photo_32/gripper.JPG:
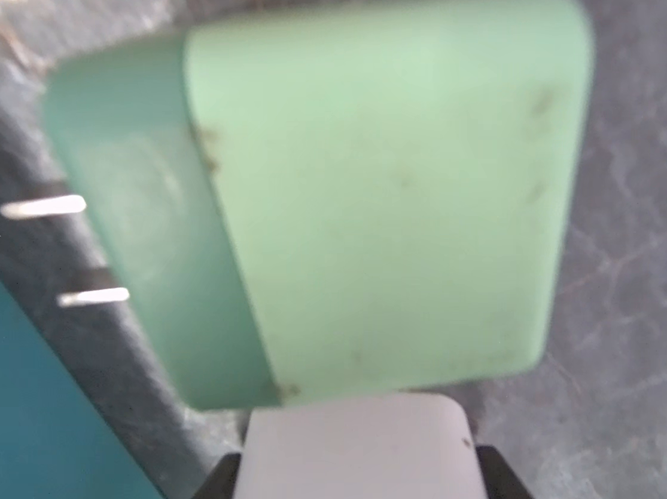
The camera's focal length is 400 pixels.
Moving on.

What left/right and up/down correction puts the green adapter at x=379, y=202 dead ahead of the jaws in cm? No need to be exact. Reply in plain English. Jog 0 centimeters right and 7 centimeters up.
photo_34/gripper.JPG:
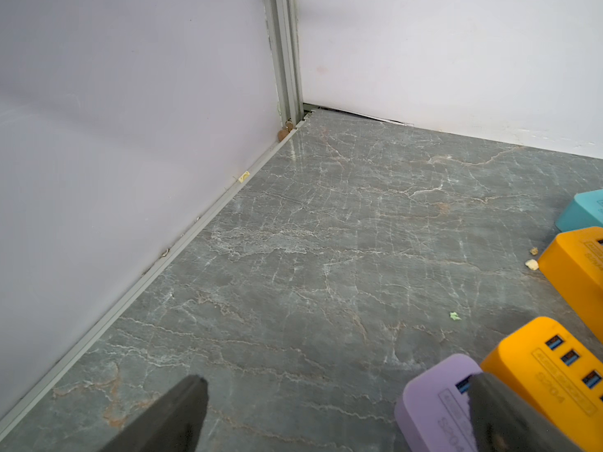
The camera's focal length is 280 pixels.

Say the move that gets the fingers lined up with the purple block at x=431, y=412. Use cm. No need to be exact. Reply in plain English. That's 5 centimeters right and 5 centimeters down.
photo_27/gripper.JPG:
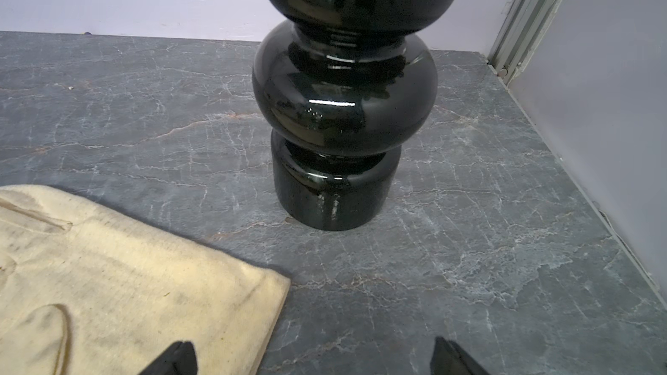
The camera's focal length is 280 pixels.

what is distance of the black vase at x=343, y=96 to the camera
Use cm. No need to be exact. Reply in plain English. Its depth is about 13 centimeters.
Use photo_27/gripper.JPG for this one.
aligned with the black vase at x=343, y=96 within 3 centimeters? No
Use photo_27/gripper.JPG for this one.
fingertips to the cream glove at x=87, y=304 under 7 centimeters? No
